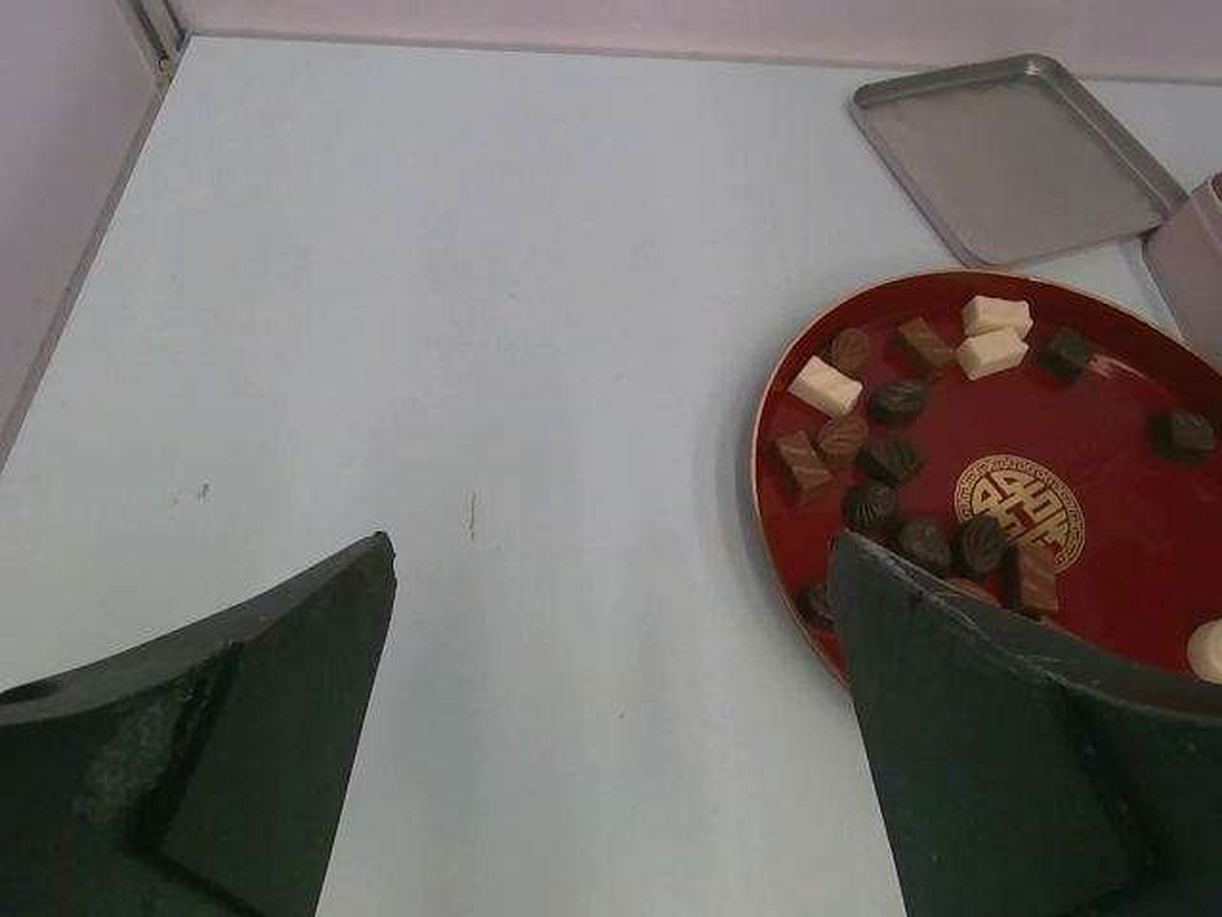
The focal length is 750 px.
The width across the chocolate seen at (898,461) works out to 1.1 inches.
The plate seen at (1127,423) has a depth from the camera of 16.9 inches.
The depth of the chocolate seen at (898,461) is 15.5 inches.
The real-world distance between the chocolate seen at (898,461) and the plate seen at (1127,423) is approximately 6.0 inches.
